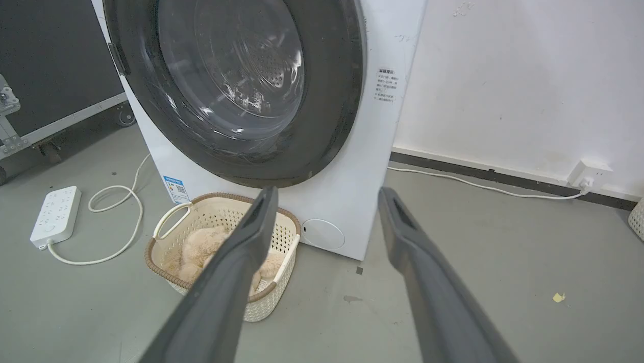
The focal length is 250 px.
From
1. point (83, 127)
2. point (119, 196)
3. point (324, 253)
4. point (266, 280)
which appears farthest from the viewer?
point (83, 127)

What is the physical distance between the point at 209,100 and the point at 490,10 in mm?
785

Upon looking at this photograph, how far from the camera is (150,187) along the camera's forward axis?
885 millimetres

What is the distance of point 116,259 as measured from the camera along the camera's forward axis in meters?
0.653

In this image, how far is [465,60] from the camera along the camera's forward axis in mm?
767

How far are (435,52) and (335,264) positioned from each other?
714mm

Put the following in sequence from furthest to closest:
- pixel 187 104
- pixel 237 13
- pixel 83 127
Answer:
1. pixel 83 127
2. pixel 187 104
3. pixel 237 13

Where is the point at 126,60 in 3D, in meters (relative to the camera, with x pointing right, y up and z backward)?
(-0.376, 0.232, -0.466)

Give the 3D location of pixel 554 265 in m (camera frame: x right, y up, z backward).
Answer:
(0.657, -0.237, -0.684)

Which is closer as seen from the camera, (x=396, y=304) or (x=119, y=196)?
(x=396, y=304)

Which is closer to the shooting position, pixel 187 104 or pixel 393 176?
pixel 187 104

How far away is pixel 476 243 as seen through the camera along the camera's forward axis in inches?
29.22

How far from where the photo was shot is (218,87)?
53.9 centimetres

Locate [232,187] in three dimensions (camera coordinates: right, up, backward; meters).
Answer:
(-0.225, -0.016, -0.633)

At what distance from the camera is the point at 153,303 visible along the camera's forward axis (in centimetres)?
56.9

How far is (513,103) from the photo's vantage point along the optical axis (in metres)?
0.793

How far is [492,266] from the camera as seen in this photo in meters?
0.683

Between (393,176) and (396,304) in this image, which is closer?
(396,304)

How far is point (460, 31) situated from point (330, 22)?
2.035 feet

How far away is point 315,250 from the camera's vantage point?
27.74 inches

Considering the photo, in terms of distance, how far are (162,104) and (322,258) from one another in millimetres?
526

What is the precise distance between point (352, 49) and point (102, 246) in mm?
828

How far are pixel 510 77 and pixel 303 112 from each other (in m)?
0.733
